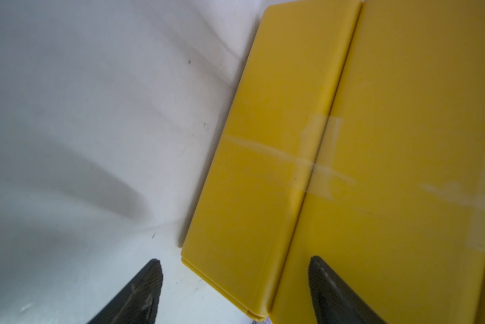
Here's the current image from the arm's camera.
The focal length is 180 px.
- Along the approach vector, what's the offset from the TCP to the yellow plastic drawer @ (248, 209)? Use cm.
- 3.2 cm forward.
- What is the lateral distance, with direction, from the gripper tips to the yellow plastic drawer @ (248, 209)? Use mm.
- About 12 mm right.
